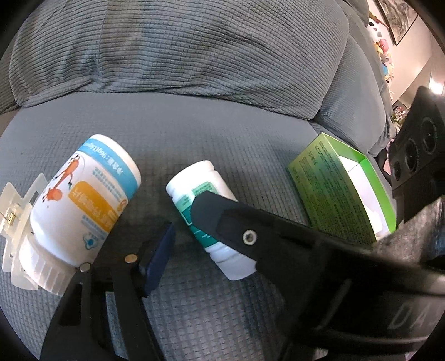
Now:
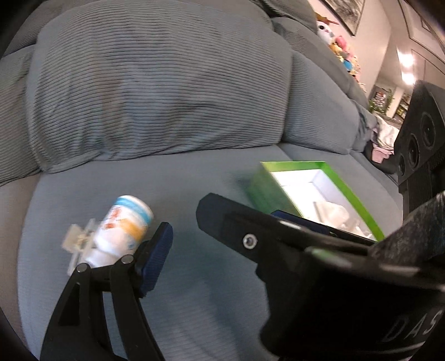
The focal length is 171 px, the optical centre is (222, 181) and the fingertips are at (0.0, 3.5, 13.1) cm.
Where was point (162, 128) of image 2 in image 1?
[184, 55]
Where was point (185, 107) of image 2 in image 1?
[224, 35]
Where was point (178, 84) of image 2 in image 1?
[223, 3]
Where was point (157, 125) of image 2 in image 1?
[178, 49]
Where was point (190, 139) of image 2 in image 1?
[219, 81]
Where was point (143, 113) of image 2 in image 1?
[163, 29]
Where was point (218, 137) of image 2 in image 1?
[255, 88]
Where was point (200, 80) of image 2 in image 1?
[253, 9]
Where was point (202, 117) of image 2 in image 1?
[243, 56]
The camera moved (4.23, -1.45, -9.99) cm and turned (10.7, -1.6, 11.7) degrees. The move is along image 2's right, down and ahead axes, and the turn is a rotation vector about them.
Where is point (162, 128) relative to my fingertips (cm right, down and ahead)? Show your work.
Match in image 1: (184, 55)
Lens distortion: too large to triangulate
Depth ~ 29.9 cm
Right of the camera ~ -11.5 cm
Down from the camera ~ -10.0 cm
From the fingertips = (right, down, depth) - fingertips = (-11.5, -10.0, 29.9) - (0.0, 3.5, 13.1) = (-11.5, -13.5, 16.8) cm
Between the fingers? no
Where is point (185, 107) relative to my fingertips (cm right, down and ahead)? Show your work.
Match in image 1: (224, 35)
Lens distortion: too large to triangulate
Depth ~ 29.1 cm
Right of the camera ~ -6.9 cm
Down from the camera ~ -13.8 cm
From the fingertips = (right, down, depth) - fingertips = (-6.9, -13.8, 29.1) - (0.0, 3.5, 13.1) = (-6.9, -17.3, 16.0) cm
Between the fingers? no
